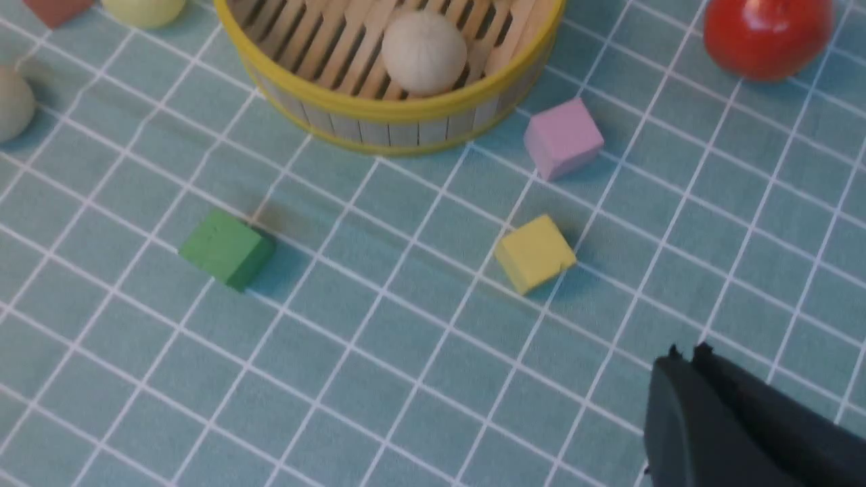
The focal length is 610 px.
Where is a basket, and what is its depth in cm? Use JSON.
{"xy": [308, 41], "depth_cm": 40.3}
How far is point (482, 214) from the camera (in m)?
0.404
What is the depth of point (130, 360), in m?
0.371
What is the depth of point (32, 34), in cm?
42.3
